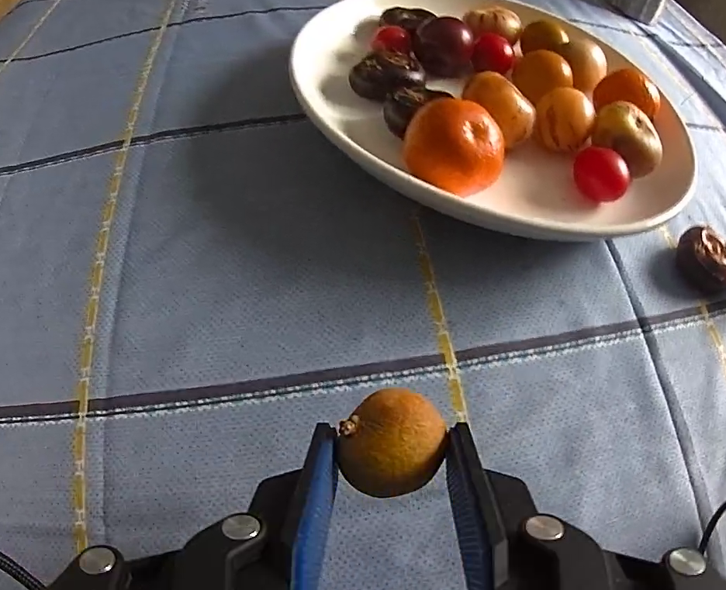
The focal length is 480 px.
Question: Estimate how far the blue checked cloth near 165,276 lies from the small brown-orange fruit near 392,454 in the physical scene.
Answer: 149 mm

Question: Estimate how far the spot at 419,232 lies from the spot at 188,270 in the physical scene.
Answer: 111 mm

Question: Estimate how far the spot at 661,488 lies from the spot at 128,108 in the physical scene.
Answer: 371 mm

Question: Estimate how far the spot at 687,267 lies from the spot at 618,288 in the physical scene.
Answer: 50 mm

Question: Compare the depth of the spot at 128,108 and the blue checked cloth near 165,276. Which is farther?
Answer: the spot at 128,108

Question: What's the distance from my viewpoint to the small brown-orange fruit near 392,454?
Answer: 107 mm

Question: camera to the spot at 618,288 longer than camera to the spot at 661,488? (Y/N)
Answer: Y

